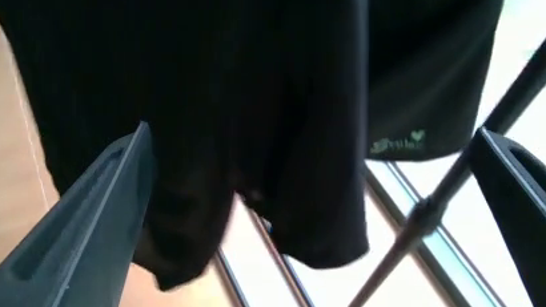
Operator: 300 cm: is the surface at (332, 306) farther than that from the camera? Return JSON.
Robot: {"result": false}
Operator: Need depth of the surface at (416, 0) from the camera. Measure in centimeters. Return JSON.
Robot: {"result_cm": 45.6}
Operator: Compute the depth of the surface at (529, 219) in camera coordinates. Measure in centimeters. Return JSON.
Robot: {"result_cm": 10.6}
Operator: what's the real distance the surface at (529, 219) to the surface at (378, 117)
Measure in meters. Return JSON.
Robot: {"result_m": 0.460}
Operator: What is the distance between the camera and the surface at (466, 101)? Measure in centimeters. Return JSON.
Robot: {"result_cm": 54.0}
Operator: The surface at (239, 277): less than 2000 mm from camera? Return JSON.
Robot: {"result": true}
